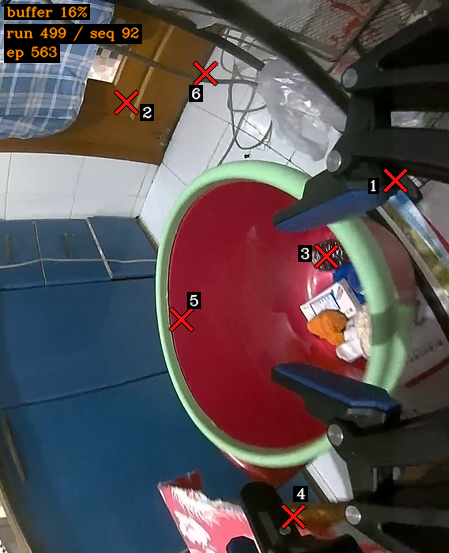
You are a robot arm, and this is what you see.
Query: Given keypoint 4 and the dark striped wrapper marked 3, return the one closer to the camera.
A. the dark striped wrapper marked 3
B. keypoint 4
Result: B. keypoint 4
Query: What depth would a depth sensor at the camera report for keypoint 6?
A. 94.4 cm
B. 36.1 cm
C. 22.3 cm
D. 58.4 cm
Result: A. 94.4 cm
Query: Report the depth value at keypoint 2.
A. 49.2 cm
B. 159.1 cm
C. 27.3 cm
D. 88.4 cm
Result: D. 88.4 cm
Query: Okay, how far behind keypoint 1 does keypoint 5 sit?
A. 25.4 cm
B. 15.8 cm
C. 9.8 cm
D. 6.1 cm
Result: A. 25.4 cm
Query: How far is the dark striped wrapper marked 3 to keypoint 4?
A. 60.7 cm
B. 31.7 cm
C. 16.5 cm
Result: B. 31.7 cm
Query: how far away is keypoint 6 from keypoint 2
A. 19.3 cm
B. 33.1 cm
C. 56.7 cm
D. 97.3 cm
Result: B. 33.1 cm
